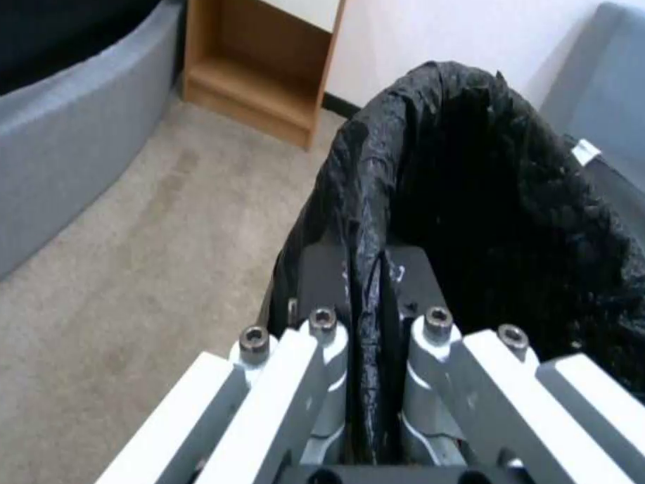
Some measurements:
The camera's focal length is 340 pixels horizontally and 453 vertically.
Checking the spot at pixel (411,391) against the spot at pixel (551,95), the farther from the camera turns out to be the spot at pixel (551,95).
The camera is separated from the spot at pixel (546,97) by 127.7 centimeters.
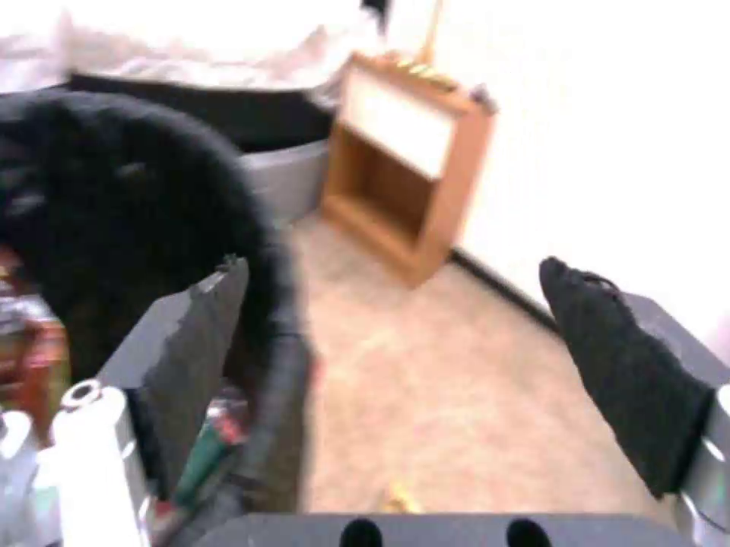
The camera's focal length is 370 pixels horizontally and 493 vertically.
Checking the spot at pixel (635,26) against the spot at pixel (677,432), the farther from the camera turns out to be the spot at pixel (635,26).
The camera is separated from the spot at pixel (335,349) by 87.1 centimeters.
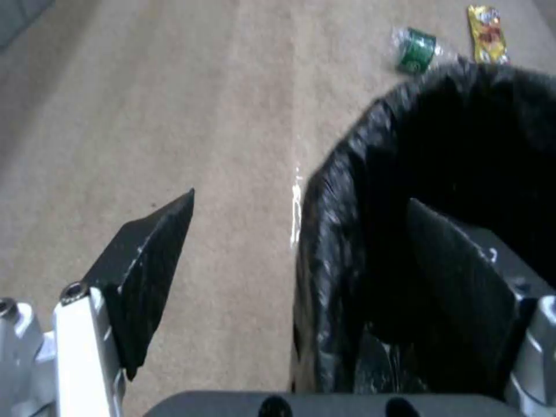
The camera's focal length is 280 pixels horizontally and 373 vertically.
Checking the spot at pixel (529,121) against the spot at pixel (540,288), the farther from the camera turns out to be the spot at pixel (529,121).
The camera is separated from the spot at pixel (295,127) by 51.7 centimeters.
